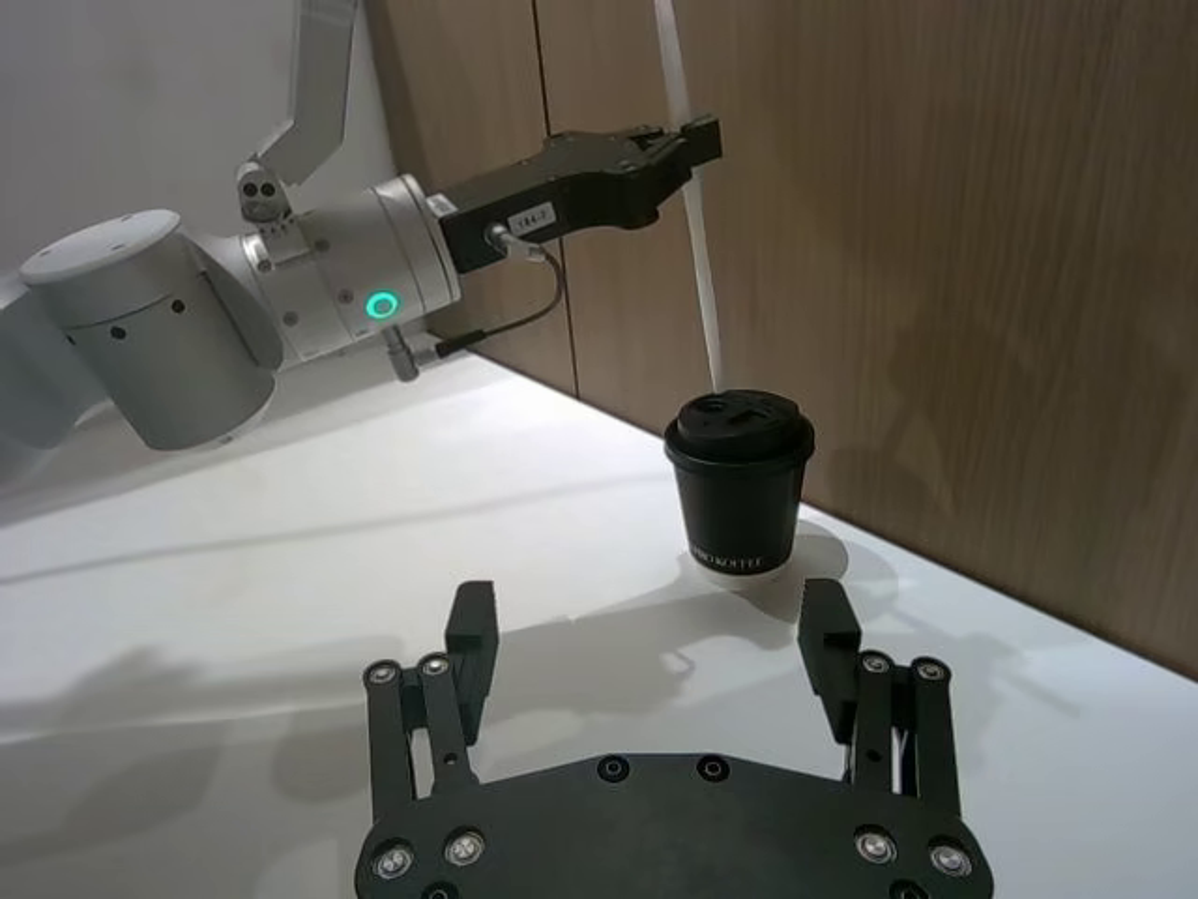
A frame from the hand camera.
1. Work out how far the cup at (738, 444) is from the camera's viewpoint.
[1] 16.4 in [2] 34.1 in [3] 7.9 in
1
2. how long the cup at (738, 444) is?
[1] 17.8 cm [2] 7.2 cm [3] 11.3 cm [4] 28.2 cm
3
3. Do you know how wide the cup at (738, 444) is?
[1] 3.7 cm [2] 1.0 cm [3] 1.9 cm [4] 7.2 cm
4
